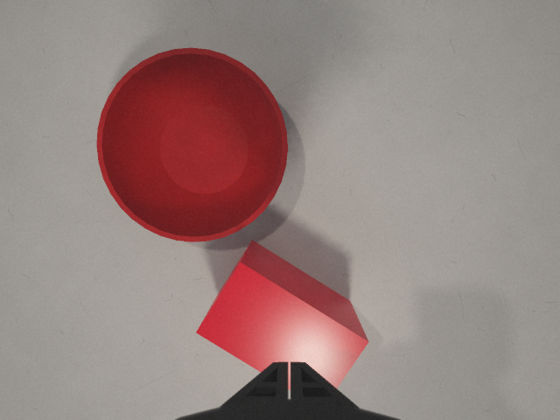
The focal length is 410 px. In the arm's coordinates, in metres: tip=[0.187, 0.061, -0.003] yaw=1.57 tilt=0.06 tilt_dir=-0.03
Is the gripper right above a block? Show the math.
Block: at (283, 318)
Spot straight below the gripper: (289, 307)
Offset right in the picture ≈ -0.003 m
Offset up in the picture ≈ -0.005 m
Picture right, in the arm's axes = (cos(yaw), sin(yaw)) = (cos(1.57), sin(1.57)) = (0.001, 1.000)
Picture up, in the arm's axes = (-sin(yaw), cos(yaw)) = (-1.000, 0.001)
Move = offset right * picture right + offset up * picture up = -0.003 * (0.001, 1.000) + (-0.005) * (-1.000, 0.001) = (0.005, -0.003) m
Goal = tip + move = (0.187, 0.061) + (0.005, -0.003) = (0.192, 0.058) m
Length of the move = sqrt(0.005^2 + (-0.003)^2) = 0.006 m
Lined up (within 0.02 m)? 0.006 < 0.02, so yes
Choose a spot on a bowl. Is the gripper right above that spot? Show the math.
Bowl: at (192, 144)
Spot straight below the gripper: (289, 307)
Offset right in the picture ≈ -0.061 m
Offset up in the picture ≈ 0.084 m
Picture right, in the arm's axes = (cos(yaw), sin(yaw)) = (cos(1.57), sin(1.57)) = (0.001, 1.000)
Picture up, in the arm's axes = (-sin(yaw), cos(yaw)) = (-1.000, 0.001)
Move = offset right * picture right + offset up * picture up = -0.061 * (0.001, 1.000) + 0.084 * (-1.000, 0.001) = (-0.084, -0.061) m
Goal = tip + move = (0.187, 0.061) + (-0.084, -0.061) = (0.103, 0.000) m
Length of the move = sqrt((-0.084)^2 + (-0.061)^2) = 0.104 m
Lined up (within 0.02 m)? 0.104 >= 0.02, so no
